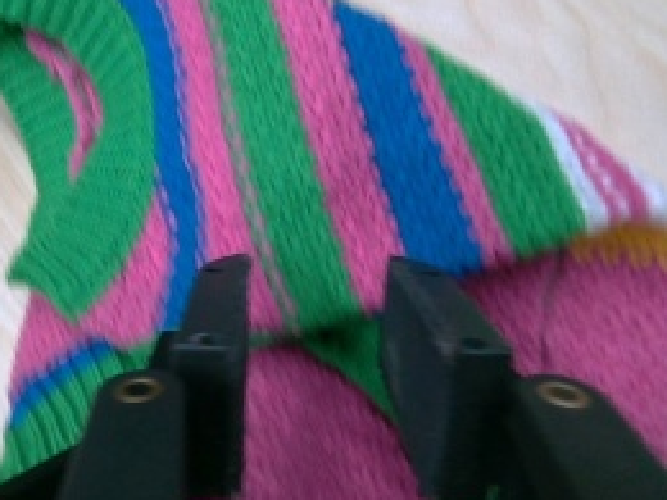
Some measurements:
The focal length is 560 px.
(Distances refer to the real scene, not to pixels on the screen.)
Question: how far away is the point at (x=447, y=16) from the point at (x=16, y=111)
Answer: 13.2 centimetres

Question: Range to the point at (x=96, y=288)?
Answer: 12.9 centimetres

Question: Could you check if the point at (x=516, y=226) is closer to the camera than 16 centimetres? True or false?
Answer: true

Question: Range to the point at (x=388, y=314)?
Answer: 9.6 centimetres

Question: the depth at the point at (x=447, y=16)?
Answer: 16.7 centimetres

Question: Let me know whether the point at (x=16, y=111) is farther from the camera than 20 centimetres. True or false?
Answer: false

